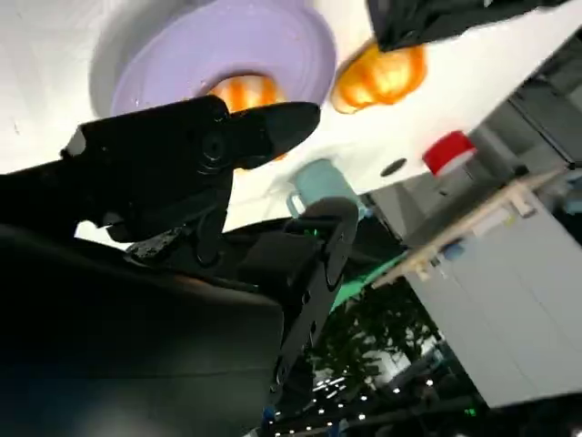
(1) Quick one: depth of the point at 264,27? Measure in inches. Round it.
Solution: 11 in
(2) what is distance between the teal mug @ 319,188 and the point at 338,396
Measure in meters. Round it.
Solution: 4.85 m
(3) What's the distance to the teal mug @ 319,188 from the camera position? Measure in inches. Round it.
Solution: 20 in
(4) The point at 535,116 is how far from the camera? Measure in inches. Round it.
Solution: 91 in
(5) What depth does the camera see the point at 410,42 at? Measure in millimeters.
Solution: 140 mm
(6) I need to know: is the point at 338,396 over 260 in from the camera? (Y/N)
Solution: N
